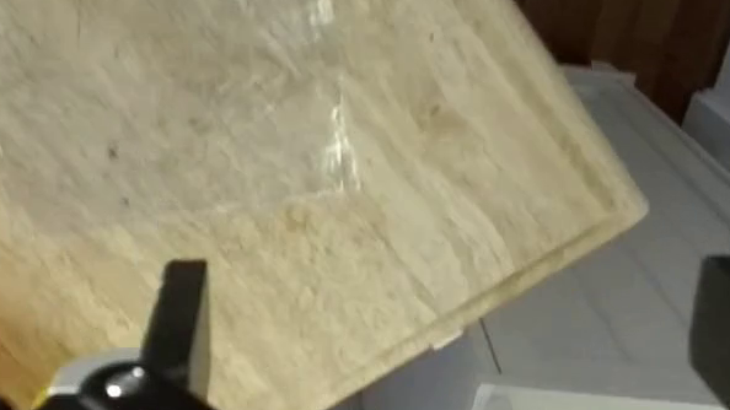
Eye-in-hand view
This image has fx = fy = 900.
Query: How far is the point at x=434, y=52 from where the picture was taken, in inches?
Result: 15.6
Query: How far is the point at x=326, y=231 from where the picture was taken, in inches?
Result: 17.0
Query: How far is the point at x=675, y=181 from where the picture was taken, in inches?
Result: 40.0
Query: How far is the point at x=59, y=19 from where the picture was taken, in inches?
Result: 14.8
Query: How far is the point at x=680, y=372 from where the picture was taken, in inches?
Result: 24.7
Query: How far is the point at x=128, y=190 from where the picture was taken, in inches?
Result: 16.3
